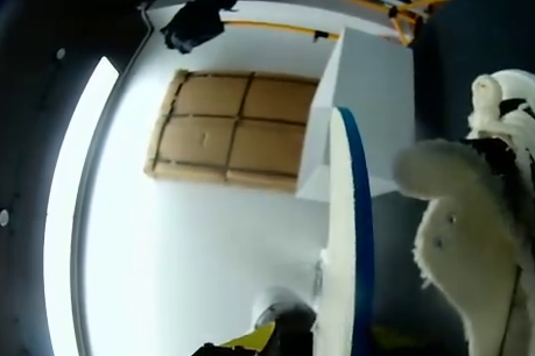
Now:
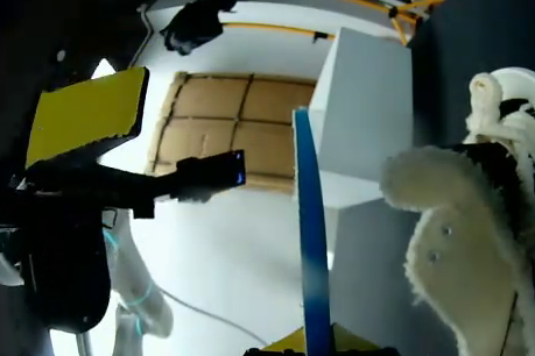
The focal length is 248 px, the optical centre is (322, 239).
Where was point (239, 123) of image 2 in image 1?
[240, 121]
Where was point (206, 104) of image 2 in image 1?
[207, 102]
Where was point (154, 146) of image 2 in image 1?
[154, 143]
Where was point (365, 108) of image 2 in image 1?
[369, 106]
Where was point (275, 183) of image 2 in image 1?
[277, 181]
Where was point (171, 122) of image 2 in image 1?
[172, 120]
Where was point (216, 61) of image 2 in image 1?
[216, 59]
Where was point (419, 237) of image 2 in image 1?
[426, 225]
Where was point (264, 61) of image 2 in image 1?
[264, 59]
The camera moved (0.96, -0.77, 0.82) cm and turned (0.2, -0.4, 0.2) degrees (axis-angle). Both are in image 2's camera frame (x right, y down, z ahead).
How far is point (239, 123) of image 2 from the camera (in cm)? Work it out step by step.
Match in image 1: (240, 121)
Lens distortion: too large to triangulate
Depth by eye ≈ 136.2 cm
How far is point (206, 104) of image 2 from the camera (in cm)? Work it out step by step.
Match in image 1: (207, 102)
Lens distortion: too large to triangulate
Depth by eye ≈ 132.7 cm
